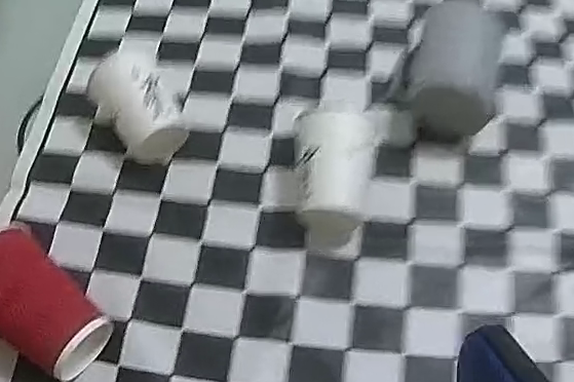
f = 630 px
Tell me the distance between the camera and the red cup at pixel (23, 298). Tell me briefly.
Roughly 44.8 centimeters from the viewpoint.
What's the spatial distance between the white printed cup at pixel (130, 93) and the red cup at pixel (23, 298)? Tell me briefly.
Looks like 20.7 centimeters.
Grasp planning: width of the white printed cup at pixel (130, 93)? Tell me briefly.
Roughly 6.0 centimeters.
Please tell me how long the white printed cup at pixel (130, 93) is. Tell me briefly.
Probably 10.9 centimeters.
